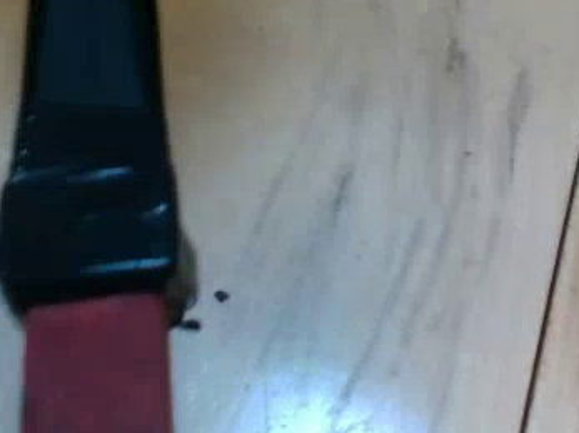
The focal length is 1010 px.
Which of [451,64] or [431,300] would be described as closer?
[431,300]

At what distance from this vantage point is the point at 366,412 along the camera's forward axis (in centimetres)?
27.5

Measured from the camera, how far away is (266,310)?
283 millimetres

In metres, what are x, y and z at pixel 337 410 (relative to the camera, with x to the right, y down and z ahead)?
(0.013, 0.052, 0.274)

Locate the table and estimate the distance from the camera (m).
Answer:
(397, 22), 0.320 m

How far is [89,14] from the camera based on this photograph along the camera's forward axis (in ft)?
0.553

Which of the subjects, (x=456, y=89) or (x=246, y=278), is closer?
(x=246, y=278)

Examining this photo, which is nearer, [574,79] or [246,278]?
[246,278]

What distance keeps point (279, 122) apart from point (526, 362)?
9.9cm

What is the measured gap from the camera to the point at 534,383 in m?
0.281

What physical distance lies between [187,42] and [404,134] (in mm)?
73

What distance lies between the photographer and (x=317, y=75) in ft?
1.024

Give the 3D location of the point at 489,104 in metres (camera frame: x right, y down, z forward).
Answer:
(0.061, -0.034, 0.311)

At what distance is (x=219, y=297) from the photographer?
11.13 inches

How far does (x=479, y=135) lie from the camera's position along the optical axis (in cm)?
30.7

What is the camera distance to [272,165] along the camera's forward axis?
0.300 meters

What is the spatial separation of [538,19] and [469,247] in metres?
0.081
